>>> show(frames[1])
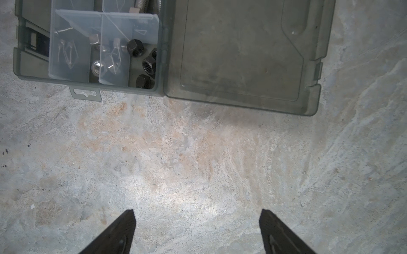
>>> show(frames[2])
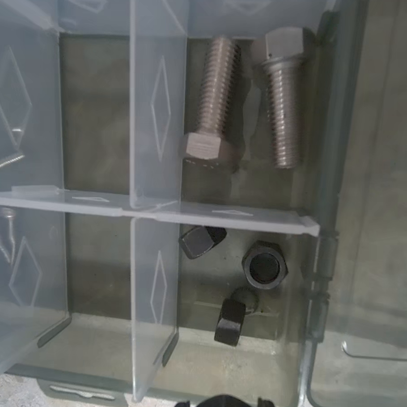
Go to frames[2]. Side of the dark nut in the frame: right.
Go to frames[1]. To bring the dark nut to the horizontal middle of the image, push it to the right.
